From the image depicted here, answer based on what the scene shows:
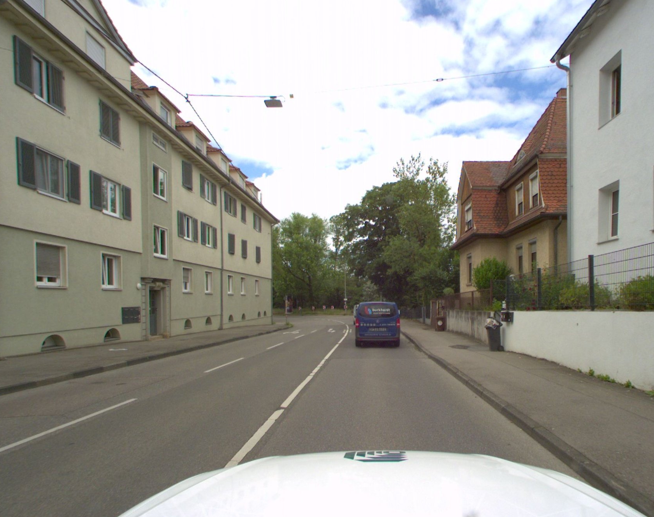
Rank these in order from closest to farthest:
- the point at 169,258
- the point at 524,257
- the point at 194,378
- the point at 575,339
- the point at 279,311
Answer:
1. the point at 575,339
2. the point at 194,378
3. the point at 524,257
4. the point at 169,258
5. the point at 279,311

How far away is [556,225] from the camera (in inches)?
572

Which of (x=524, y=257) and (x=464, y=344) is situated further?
(x=524, y=257)

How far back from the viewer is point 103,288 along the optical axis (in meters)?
16.0

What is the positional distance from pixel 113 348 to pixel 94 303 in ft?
7.19

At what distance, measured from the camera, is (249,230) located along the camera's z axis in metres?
34.3

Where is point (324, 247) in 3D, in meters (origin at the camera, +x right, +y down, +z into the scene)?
(-0.08, -1.82, 70.85)

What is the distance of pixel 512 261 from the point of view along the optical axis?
18.5m

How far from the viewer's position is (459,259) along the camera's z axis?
88.4 ft

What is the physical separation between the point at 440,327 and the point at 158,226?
1614cm

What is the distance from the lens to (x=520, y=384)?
617 cm

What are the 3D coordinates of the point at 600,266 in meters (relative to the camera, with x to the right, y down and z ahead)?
(6.87, 0.17, 8.77)

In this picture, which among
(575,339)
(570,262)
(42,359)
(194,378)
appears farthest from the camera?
(42,359)

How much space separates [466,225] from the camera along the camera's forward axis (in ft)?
73.4

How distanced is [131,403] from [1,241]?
8583mm

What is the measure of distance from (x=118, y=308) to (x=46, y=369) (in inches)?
288

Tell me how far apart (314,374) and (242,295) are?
24.0m

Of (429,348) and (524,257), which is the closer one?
(429,348)

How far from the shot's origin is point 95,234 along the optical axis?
15.7 meters

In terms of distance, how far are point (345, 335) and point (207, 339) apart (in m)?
7.38

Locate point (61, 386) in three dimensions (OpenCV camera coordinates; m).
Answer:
(-5.55, 2.71, 8.42)

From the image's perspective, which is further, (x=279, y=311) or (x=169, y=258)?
(x=279, y=311)

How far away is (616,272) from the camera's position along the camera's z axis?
8.15 m
